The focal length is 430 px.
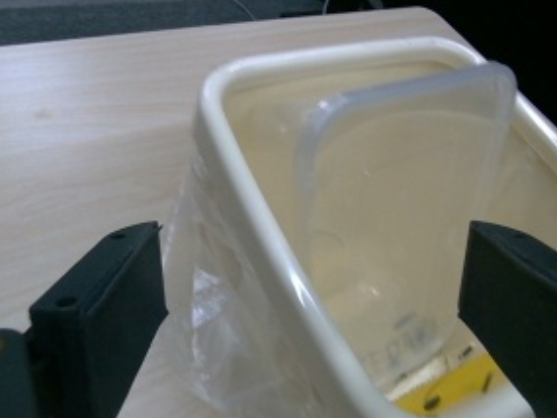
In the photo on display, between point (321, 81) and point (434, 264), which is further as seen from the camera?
point (434, 264)

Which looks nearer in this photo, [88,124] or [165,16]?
[88,124]

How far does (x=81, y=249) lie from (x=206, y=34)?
0.265 m

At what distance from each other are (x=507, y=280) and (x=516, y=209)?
15.7 cm

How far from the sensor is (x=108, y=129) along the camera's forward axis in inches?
13.04

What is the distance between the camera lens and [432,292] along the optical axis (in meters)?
0.288

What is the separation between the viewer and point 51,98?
0.335m

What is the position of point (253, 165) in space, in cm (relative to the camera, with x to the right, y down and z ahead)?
(-1.3, -2.3, 22.0)

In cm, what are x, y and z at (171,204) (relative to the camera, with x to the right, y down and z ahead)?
(-7.7, -0.3, 30.7)

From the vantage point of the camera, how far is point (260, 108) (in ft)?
0.641

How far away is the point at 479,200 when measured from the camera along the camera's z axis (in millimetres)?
235

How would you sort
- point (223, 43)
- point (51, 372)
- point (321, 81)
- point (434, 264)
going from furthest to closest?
1. point (223, 43)
2. point (434, 264)
3. point (321, 81)
4. point (51, 372)

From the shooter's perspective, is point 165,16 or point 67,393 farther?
point 165,16

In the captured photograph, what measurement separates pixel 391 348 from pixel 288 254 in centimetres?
18.2

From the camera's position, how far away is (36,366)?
0.205ft

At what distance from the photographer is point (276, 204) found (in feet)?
0.839

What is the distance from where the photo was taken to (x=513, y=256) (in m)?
0.082

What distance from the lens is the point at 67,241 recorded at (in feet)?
0.889

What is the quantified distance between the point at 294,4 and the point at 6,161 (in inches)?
64.43

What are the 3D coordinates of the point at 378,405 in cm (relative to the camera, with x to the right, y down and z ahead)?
(2.7, 5.3, 11.2)

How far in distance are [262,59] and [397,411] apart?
5.63 inches

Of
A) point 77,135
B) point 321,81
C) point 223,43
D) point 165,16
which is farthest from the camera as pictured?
point 165,16

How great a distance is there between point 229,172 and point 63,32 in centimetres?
144.1
